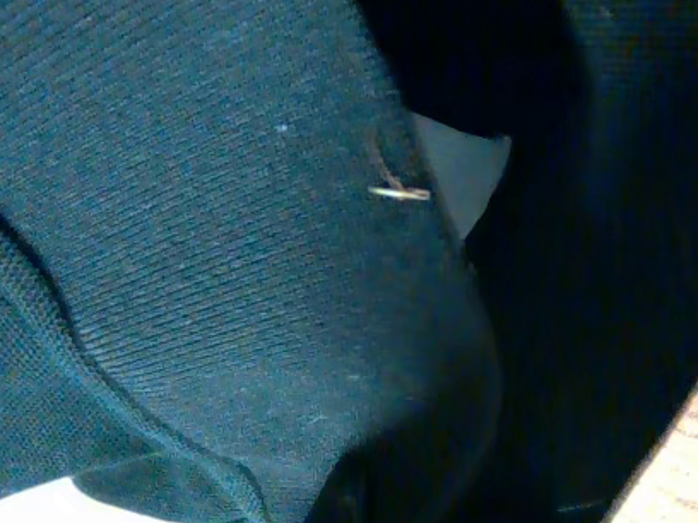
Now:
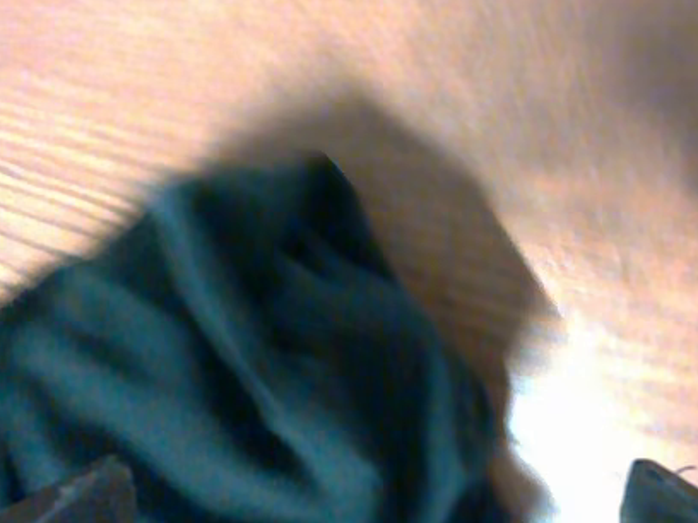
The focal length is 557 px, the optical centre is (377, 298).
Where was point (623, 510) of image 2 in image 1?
on the gripper
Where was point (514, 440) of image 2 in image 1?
out of view
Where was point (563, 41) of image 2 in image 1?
out of view
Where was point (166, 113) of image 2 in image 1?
out of view
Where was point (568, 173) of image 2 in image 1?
out of view
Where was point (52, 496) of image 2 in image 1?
on the gripper
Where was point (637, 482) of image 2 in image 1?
on the gripper
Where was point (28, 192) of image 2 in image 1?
out of view
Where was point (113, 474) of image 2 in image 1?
on the gripper
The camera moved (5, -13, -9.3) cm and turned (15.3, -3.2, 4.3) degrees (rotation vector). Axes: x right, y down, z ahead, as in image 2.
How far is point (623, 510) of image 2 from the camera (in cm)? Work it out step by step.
Same point in image 1: it moves with the camera, so can't triangulate
Estimated depth ~ 9.6 cm
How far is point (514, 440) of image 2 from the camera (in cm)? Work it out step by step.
Same point in image 1: out of view, so can't triangulate
Estimated depth ~ 17.2 cm
